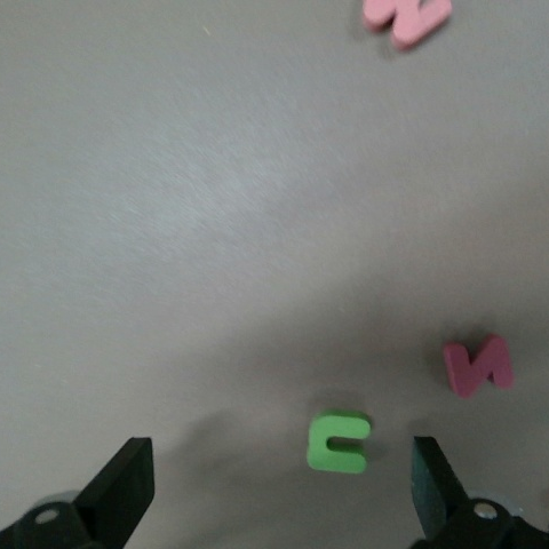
### Seen from the camera, does reaching the green letter at (320,444) from its left put the hand between the maroon letter at (478,366) and the green letter at (320,444)? Return JSON.
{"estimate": "no"}

### If a scanner read the photo column by column starting from the right, which would it reach first: the green letter at (320,444) or the maroon letter at (478,366)? Return JSON.
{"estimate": "the maroon letter"}

